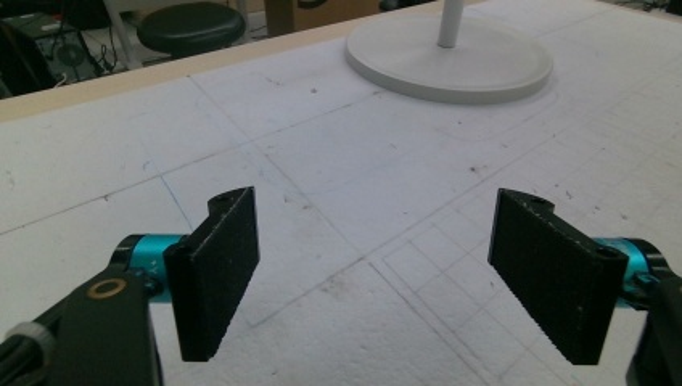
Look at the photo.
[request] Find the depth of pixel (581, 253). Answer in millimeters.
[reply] 70 mm
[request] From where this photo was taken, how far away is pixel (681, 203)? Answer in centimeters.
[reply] 21.6 cm
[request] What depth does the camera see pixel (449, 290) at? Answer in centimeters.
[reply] 16.9 cm
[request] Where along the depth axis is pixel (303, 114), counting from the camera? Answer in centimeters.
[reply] 28.4 cm
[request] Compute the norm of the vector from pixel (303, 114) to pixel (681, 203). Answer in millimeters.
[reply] 261 mm
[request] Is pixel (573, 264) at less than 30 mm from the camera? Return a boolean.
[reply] false
